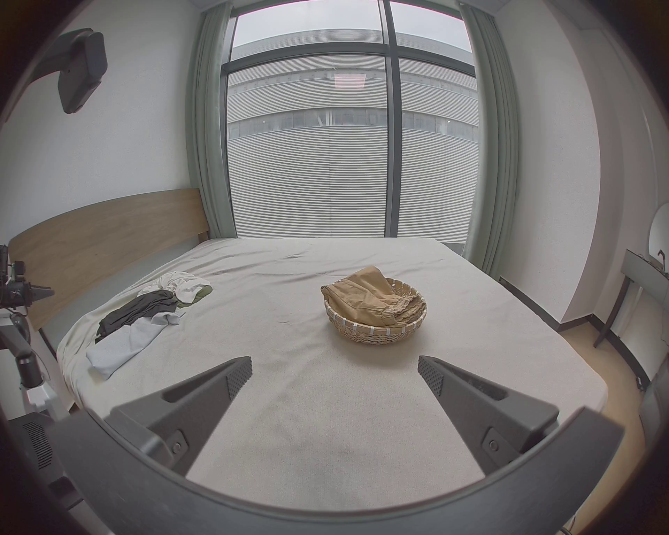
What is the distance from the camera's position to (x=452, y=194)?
1242mm

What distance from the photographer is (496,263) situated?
1263 millimetres

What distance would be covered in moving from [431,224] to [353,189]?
2.305 feet

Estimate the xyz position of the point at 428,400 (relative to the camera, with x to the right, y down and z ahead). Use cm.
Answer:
(18.0, 24.9, 26.9)

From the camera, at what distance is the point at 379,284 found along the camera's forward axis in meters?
0.557

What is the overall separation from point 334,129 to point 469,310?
1488mm

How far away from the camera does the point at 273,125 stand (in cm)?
120.0

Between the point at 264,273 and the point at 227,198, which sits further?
the point at 227,198

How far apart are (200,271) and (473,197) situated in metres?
2.001

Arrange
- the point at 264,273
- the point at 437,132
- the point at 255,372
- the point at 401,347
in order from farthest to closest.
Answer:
the point at 437,132 > the point at 264,273 > the point at 401,347 > the point at 255,372

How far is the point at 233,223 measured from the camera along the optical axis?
1.426m

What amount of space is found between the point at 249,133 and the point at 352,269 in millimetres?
1453

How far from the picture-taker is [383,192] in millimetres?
1400

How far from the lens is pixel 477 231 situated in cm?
121.4

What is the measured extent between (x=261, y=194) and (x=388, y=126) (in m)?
1.177

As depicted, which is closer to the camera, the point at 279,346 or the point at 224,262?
the point at 279,346

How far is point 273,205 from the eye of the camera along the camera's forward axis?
1.453 metres

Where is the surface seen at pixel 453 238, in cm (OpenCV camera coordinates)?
(104.1, -25.5, 137.6)

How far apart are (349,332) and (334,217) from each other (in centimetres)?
122.4

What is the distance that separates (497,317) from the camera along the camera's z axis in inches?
17.77

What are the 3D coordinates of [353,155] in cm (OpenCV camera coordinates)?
(15.8, -89.6, 129.0)

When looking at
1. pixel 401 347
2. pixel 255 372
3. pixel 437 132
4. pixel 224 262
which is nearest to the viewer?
pixel 255 372

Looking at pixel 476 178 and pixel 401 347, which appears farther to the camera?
pixel 476 178
